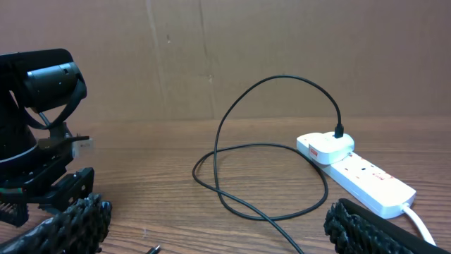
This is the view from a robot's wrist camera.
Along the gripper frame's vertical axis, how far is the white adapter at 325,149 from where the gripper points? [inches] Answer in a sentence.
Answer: It's 4.6 inches down.
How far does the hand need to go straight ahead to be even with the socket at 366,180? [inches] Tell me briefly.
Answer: Something like 7.7 inches.
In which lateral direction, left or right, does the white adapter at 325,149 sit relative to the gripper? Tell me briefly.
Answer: Right.
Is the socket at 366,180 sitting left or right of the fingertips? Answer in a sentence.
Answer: I'm going with right.
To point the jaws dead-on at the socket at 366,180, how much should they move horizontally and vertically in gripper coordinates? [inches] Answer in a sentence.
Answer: Move the gripper 8.1 inches right and 5.3 inches down.
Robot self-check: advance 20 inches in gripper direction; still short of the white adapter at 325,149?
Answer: No
